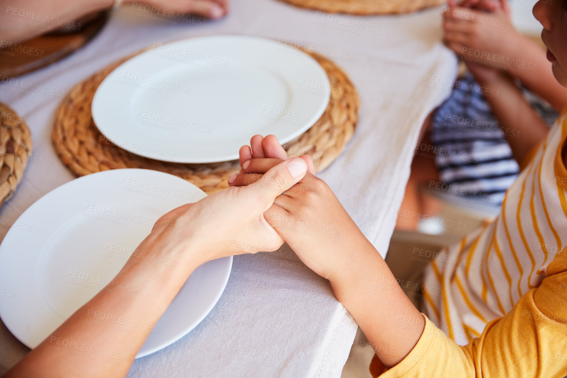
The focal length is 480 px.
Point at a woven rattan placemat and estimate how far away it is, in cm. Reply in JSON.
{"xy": [206, 177], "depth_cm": 51.2}
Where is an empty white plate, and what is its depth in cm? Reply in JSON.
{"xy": [209, 97], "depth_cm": 57.8}
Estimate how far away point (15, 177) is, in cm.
50.1
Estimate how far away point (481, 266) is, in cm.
61.7
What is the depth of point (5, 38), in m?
0.642
